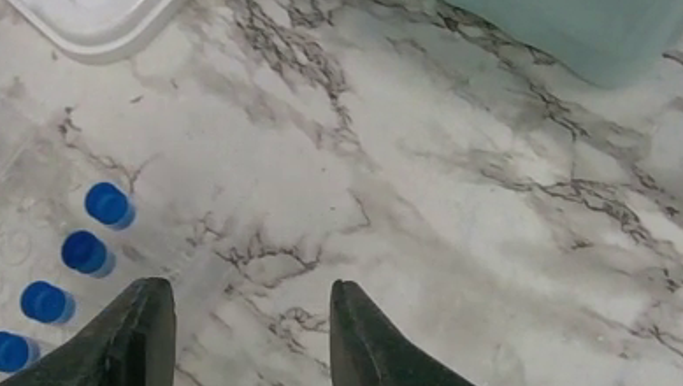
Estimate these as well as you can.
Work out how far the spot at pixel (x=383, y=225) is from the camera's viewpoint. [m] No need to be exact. 0.32 metres from the camera.
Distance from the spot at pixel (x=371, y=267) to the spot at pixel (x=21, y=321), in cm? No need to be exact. 16 centimetres or so.
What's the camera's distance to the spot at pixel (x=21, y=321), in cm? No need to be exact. That's 33 centimetres.
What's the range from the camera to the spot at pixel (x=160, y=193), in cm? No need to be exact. The camera is 34 centimetres from the spot at pixel (x=160, y=193).
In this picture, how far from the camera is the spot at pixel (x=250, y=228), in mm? 327 millimetres or so.
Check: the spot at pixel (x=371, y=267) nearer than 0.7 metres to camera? yes
